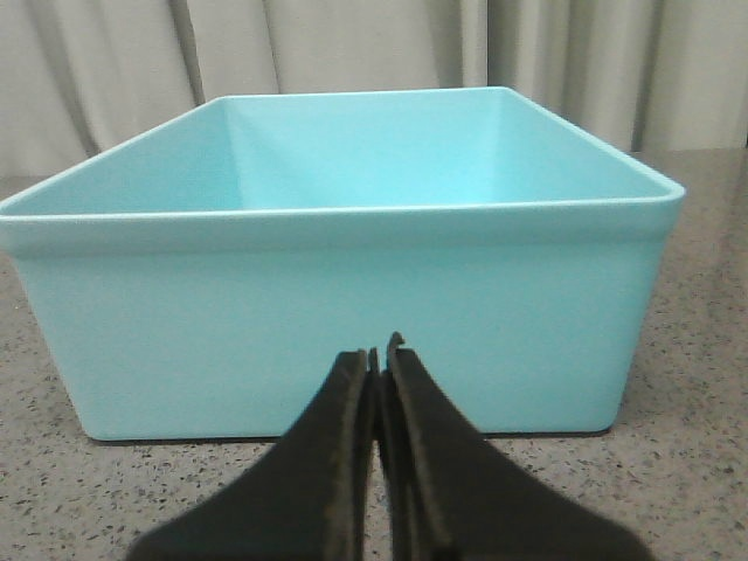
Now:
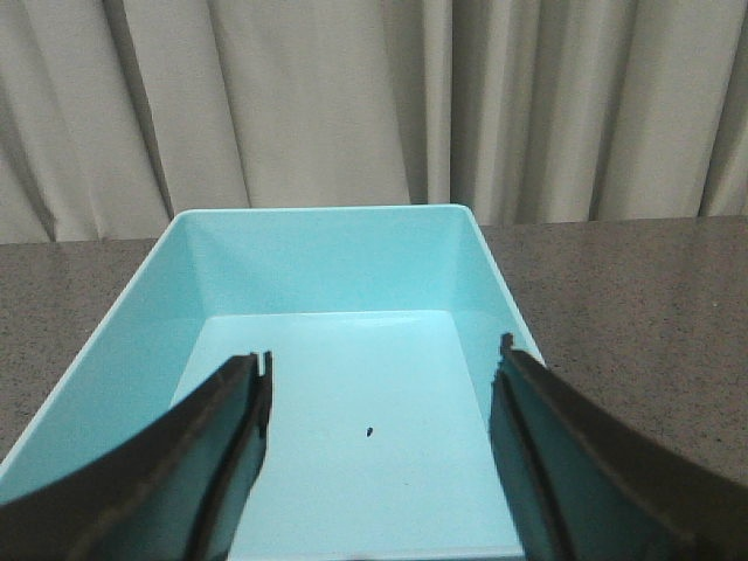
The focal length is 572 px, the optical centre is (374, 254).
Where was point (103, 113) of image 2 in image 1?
[148, 35]
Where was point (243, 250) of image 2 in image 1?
[279, 137]
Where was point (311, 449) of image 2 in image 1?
hidden
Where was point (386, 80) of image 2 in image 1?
[422, 1]
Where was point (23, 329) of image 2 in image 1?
hidden
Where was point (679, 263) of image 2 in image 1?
[729, 177]
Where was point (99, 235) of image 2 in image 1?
hidden
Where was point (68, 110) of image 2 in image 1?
[115, 31]
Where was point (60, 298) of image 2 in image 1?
hidden
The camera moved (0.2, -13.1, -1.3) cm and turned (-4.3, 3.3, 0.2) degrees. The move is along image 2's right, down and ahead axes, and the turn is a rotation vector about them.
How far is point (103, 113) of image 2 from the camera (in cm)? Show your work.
Same point in image 1: (148, 35)
Lens distortion: small
Without the rotation = (148, 35) rotated by (4.3, -3.3, -0.2) degrees = (100, -21)
Shift in y = -21 - 113 = -134 px
Pixels from centre = -21 - 254 = -275 px
Depth = (focal length * move down - pixels from centre * move ahead) / shift = (572 * (-13.1) - (-275) * (-1.3)) / (-134) = (-7493.2 - 357.5) / (-134) = -7850.7 / (-134) = 58.6 cm
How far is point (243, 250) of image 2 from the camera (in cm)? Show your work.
Same point in image 1: (279, 137)
Lens distortion: small
Without the rotation = (279, 137) rotated by (4.3, -3.3, -0.2) degrees = (242, 90)
Shift in y = 90 - 250 = -160 px
Pixels from centre = 90 - 254 = -164 px
Depth = (focal length * move down - pixels from centre * move ahead) / shift = (572 * (-13.1) - (-164) * (-1.3)) / (-160) = (-7493.2 - 213.2) / (-160) = -7706.4 / (-160) = 48.2 cm
